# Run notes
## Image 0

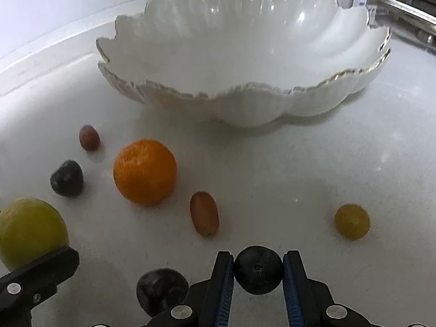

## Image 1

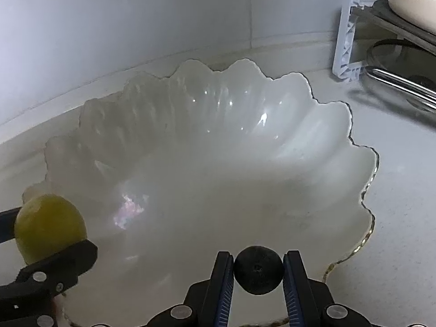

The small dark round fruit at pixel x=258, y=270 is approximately 0.021 m in width.
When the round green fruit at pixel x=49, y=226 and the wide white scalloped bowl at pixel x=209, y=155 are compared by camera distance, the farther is the wide white scalloped bowl.
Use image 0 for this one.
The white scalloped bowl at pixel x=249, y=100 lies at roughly 0.157 m from the camera.
